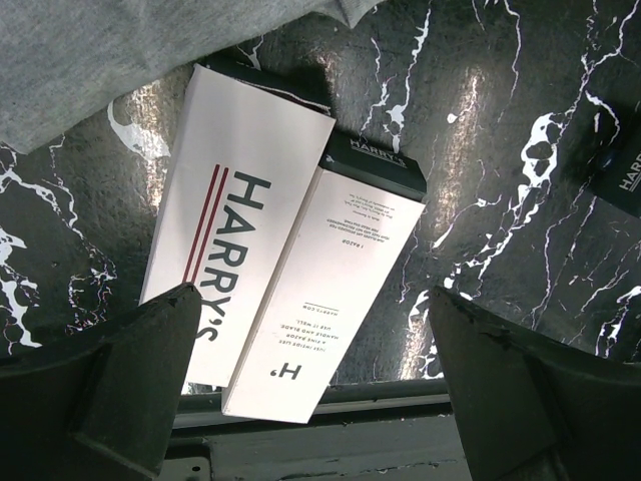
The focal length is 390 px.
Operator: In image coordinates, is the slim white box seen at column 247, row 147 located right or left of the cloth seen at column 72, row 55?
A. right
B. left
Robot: A
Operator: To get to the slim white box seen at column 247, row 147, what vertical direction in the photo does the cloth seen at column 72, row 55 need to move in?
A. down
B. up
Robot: A
